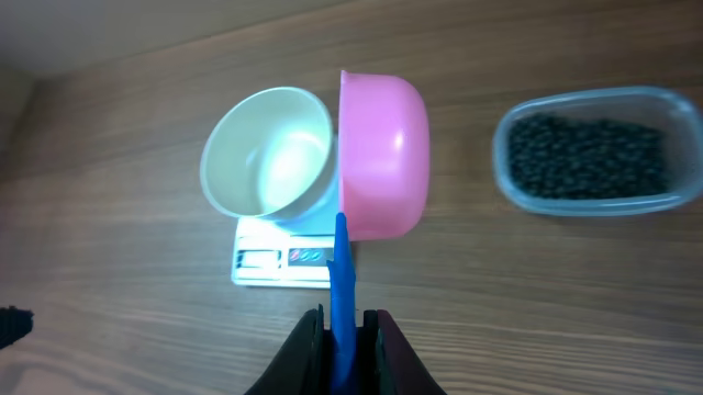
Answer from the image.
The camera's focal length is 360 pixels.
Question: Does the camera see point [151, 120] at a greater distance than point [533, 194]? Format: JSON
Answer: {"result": true}

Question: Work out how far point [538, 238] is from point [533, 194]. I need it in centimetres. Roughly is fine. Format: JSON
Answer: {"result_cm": 7}

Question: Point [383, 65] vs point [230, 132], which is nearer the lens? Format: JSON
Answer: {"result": "point [230, 132]"}

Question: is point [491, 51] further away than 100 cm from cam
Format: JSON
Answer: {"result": false}

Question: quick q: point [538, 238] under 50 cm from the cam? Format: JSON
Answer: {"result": true}

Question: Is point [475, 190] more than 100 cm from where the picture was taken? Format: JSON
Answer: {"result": false}

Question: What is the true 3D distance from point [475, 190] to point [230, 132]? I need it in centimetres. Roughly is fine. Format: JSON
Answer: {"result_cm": 31}

